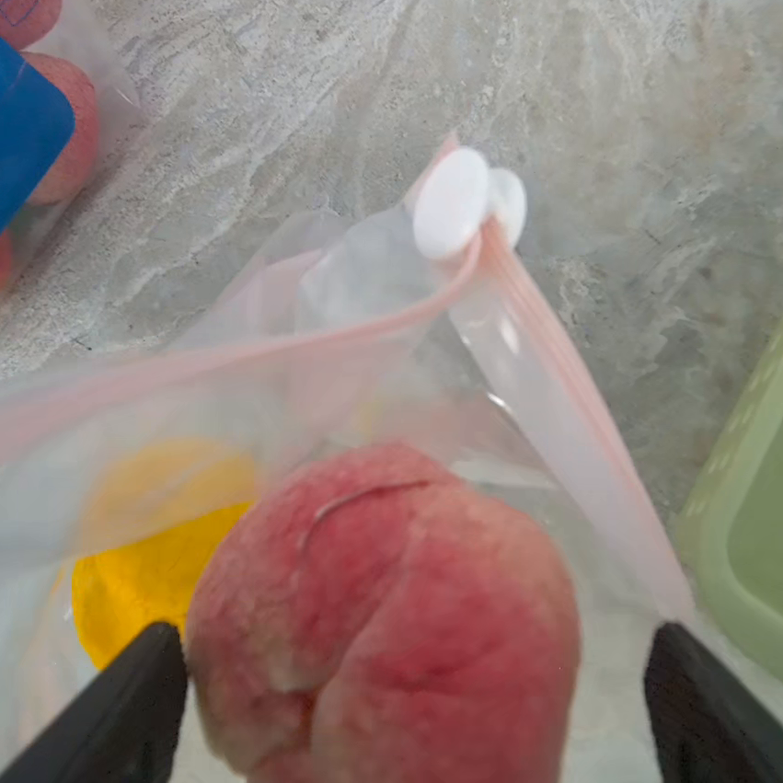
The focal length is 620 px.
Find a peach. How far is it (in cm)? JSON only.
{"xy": [383, 634], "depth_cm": 8.5}
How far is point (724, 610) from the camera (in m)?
0.141
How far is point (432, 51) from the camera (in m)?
0.298
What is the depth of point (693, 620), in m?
0.198
